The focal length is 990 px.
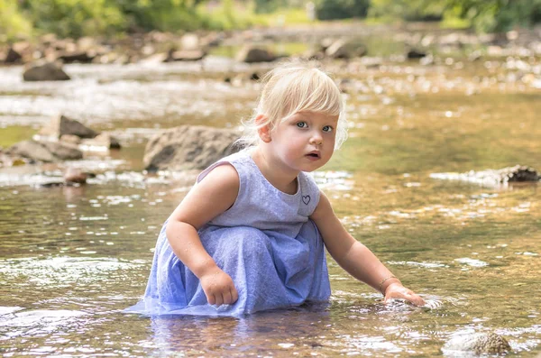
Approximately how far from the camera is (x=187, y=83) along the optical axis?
17.6 m

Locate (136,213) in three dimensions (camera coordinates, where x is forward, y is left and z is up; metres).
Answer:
(5.64, 0.76, -0.20)

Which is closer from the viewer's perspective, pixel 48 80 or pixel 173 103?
pixel 173 103

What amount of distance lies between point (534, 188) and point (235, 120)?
212 inches

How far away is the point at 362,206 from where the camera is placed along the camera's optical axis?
18.8 feet

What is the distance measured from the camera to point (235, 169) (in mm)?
3531

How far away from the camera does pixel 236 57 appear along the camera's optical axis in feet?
83.1

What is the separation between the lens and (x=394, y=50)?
28406mm

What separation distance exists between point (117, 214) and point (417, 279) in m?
2.18

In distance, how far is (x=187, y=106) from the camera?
1300 cm

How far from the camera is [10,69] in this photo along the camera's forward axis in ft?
71.7

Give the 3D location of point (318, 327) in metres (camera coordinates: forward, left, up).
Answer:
(3.24, -0.16, -0.49)

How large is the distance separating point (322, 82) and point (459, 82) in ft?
43.7

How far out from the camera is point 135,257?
4.48 m

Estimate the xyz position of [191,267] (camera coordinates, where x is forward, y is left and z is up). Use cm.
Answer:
(334, 27, -30)

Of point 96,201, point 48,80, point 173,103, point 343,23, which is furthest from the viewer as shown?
point 343,23

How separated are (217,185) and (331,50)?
22138mm

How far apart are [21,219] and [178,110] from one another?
23.7 feet

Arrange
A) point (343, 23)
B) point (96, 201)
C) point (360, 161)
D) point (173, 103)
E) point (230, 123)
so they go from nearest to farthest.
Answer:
1. point (96, 201)
2. point (360, 161)
3. point (230, 123)
4. point (173, 103)
5. point (343, 23)

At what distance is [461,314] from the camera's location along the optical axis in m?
3.42

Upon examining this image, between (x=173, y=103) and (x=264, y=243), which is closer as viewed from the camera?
(x=264, y=243)

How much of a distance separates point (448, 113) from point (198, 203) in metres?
8.30

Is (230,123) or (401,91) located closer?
(230,123)
